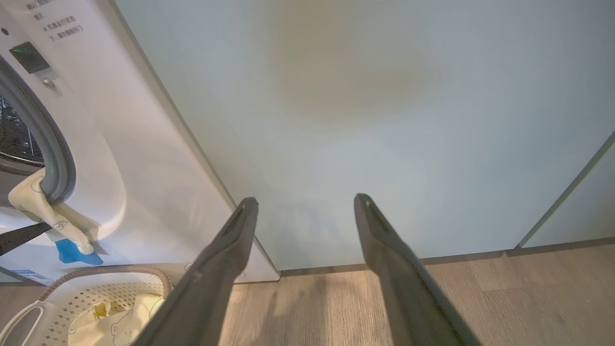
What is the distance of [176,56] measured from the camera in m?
0.164

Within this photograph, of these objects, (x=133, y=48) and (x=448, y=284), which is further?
(x=448, y=284)

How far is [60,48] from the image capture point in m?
0.156

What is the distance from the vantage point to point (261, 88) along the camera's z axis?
0.602 ft

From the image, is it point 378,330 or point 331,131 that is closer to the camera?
point 331,131

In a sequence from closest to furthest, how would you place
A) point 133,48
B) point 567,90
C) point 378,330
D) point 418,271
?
point 418,271 → point 133,48 → point 567,90 → point 378,330

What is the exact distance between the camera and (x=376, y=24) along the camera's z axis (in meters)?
0.153

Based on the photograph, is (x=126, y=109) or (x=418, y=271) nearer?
(x=418, y=271)

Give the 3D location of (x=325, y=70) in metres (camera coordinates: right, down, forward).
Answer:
(0.013, -0.078, 0.175)

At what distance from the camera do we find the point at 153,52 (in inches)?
6.37

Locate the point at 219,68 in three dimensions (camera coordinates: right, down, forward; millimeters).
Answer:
(-67, -79, 172)

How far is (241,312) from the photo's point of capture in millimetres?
470

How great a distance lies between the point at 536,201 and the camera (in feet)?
0.986

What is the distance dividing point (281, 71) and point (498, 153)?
233 mm

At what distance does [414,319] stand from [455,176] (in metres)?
0.248

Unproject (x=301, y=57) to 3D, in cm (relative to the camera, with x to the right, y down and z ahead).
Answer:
(-0.5, -8.5, 16.7)

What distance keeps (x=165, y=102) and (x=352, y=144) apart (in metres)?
0.171

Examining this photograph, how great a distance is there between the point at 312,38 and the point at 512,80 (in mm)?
166

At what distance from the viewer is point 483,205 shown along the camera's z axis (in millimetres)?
303

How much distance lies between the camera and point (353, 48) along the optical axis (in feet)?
0.539

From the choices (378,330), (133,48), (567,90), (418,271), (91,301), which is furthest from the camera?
(91,301)

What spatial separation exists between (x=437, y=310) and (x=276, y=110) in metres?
0.176

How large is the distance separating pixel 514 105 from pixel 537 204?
196 millimetres
